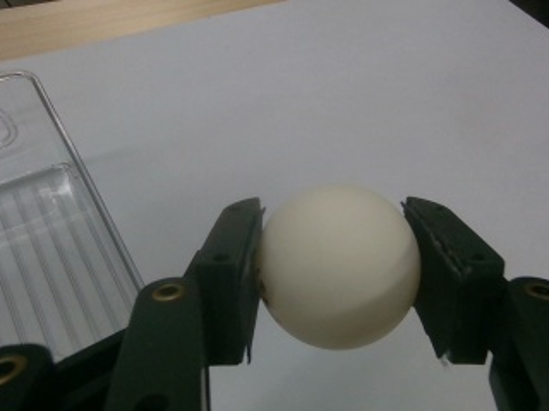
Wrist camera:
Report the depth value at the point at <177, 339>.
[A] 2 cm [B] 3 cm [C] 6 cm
C
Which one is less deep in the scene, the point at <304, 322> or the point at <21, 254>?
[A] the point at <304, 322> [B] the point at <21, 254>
A
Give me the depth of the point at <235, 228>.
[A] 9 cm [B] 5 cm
A
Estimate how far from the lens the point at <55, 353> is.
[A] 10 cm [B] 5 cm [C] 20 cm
C
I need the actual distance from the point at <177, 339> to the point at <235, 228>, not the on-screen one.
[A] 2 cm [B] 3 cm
B
